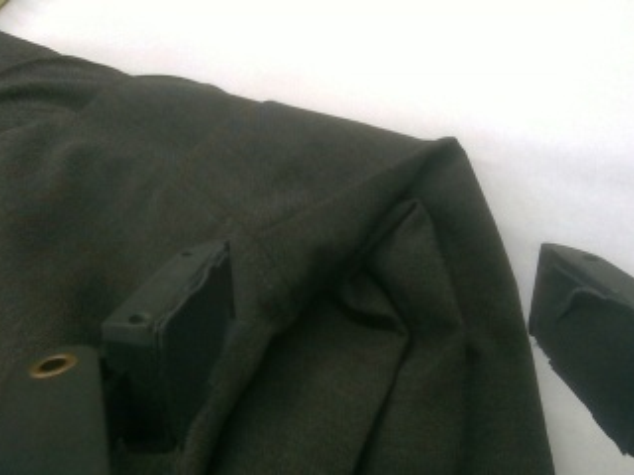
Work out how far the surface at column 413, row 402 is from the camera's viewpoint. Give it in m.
It's roughly 0.134 metres from the lens.

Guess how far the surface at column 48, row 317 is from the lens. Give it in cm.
The camera is 14.3 centimetres from the surface at column 48, row 317.

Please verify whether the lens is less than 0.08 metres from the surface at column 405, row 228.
no

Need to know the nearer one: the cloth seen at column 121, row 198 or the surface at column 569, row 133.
That's the cloth seen at column 121, row 198.

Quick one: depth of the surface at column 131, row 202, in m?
0.163 metres from the camera.

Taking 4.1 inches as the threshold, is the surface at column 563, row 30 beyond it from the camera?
yes

